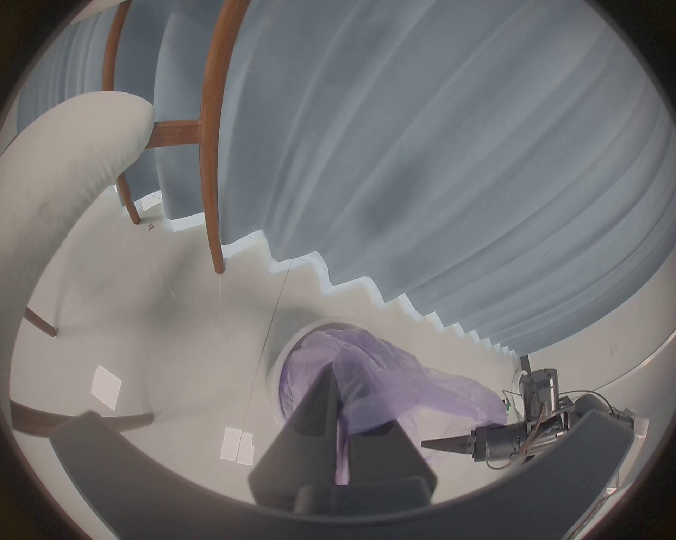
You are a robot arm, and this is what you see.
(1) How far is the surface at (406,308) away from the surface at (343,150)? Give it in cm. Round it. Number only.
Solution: 67
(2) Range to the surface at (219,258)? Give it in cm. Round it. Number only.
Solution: 40
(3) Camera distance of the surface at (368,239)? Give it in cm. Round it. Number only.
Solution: 45
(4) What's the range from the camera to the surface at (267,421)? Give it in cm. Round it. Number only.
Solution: 34
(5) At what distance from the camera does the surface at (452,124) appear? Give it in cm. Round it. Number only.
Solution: 24
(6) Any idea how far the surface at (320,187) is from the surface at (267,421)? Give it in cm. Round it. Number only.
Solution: 54
